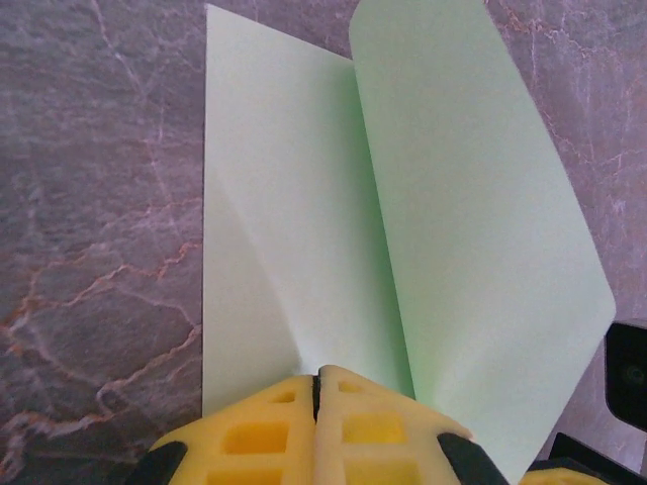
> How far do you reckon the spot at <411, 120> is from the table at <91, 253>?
2.6 inches.
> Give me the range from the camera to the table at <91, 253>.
2.6 inches.
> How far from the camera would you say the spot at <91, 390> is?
2.6 inches.
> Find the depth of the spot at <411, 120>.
3.3 inches.
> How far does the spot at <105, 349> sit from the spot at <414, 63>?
3.1 inches.
